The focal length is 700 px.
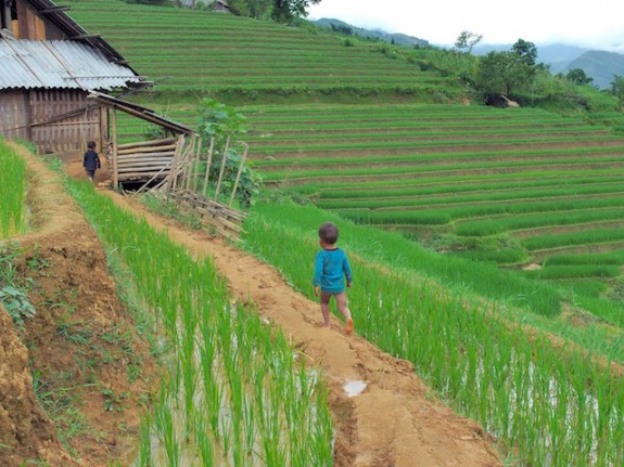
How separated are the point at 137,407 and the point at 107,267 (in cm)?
138

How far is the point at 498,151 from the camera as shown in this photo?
25.9m

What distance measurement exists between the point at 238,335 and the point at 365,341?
1.21 m

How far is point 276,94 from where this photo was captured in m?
34.0

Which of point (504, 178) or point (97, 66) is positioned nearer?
point (97, 66)

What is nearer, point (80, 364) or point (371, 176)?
point (80, 364)

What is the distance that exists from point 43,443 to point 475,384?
8.76ft

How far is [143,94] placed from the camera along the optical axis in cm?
3180

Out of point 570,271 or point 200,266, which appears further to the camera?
point 570,271

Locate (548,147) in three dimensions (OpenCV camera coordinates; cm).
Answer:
(936, -339, 2729)

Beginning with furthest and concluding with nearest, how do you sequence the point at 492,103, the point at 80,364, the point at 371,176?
the point at 492,103 → the point at 371,176 → the point at 80,364

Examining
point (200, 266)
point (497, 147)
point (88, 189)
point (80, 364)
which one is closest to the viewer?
point (80, 364)

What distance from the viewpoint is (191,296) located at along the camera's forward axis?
5.61 m

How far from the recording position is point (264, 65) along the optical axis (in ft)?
127

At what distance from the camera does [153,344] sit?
4.72 metres

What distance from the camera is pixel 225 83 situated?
112 ft

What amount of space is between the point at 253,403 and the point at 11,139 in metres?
11.2

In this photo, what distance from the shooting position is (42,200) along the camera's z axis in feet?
20.1

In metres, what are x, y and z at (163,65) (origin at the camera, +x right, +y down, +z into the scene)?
(-7.65, -8.66, 36.19)

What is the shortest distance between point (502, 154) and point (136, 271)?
2148cm

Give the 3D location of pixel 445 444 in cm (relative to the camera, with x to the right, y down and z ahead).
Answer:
(72, 115, 376)

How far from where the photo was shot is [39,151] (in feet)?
48.0

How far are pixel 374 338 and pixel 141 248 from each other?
2.32 metres
